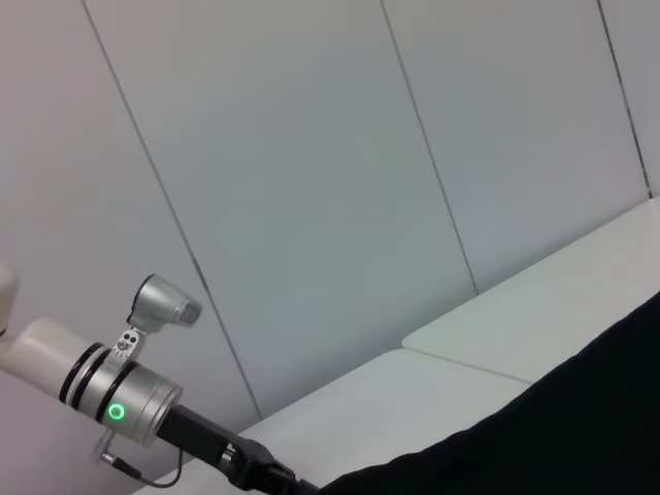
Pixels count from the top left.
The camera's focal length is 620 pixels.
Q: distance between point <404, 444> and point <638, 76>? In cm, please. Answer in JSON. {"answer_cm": 76.4}
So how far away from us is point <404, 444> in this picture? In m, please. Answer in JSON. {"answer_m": 0.612}
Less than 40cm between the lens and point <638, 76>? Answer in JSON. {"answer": false}
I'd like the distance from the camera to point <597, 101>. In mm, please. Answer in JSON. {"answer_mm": 1051}
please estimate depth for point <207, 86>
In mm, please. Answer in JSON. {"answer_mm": 801}
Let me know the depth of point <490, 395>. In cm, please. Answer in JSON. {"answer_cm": 64.2}
